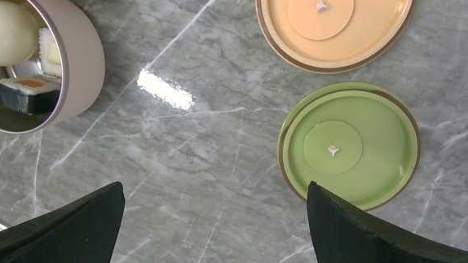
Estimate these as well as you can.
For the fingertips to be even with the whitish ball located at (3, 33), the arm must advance 15.7cm.
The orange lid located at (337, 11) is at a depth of 23.3cm.
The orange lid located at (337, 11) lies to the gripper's right.
